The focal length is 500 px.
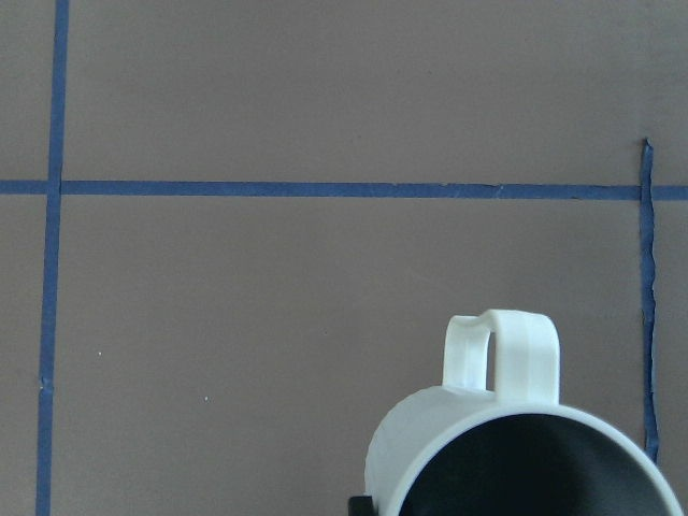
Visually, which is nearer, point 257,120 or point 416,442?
point 416,442

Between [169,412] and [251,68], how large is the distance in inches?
9.51

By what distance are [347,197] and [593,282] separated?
17.3 cm

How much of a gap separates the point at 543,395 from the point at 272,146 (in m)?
0.237

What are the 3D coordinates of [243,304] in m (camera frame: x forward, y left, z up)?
(0.339, 0.068, -0.030)

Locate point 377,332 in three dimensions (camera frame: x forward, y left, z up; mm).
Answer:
(335, -22, -48)

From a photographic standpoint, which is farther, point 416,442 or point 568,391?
point 568,391

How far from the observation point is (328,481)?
33.1 cm

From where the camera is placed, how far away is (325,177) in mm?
341

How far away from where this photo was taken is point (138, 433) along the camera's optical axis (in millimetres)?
337

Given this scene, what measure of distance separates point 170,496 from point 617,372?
308 millimetres

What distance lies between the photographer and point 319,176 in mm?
341

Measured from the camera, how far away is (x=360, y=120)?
34.2 centimetres

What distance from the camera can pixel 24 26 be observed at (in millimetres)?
352

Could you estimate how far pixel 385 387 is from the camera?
333mm

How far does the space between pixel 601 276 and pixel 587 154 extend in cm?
8.3

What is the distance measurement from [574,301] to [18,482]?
39.4 cm

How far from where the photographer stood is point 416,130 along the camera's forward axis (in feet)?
1.115

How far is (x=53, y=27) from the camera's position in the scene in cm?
35.1

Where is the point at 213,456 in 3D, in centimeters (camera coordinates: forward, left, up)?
(33.4, 8.8, -13.1)

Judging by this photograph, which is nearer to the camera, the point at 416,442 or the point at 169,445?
the point at 416,442
